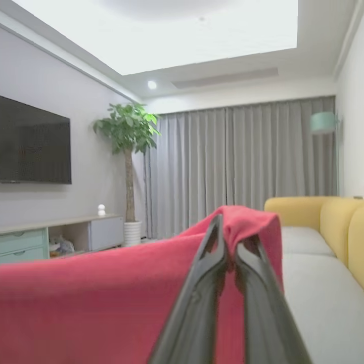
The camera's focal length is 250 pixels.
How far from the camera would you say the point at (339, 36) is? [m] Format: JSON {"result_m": 2.45}
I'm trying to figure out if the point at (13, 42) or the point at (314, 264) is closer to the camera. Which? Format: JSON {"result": "point at (314, 264)"}
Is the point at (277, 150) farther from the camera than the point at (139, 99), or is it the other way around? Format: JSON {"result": "point at (139, 99)"}
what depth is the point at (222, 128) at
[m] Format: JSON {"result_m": 3.75}
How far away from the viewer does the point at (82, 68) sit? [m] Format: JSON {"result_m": 3.17}
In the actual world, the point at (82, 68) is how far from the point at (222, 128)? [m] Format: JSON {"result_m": 1.87}
